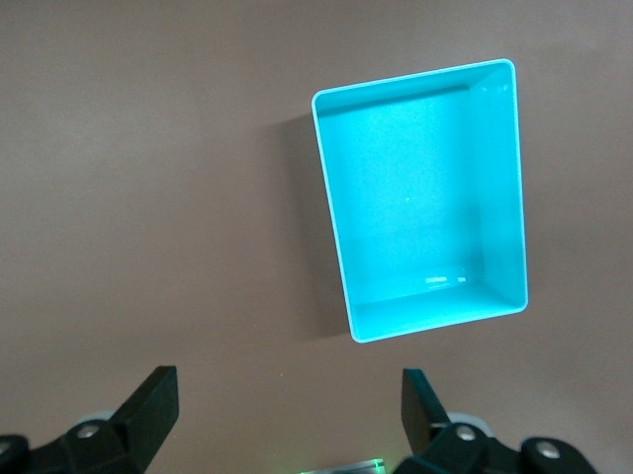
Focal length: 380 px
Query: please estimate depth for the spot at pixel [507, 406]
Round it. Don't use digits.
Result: sixty-four centimetres
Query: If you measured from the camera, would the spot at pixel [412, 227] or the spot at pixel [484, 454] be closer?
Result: the spot at pixel [484, 454]
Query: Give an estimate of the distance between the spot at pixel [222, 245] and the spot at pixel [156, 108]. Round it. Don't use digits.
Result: twenty-one centimetres
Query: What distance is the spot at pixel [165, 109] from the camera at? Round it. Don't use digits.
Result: fifty-three centimetres
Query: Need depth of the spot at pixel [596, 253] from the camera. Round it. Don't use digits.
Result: sixty centimetres
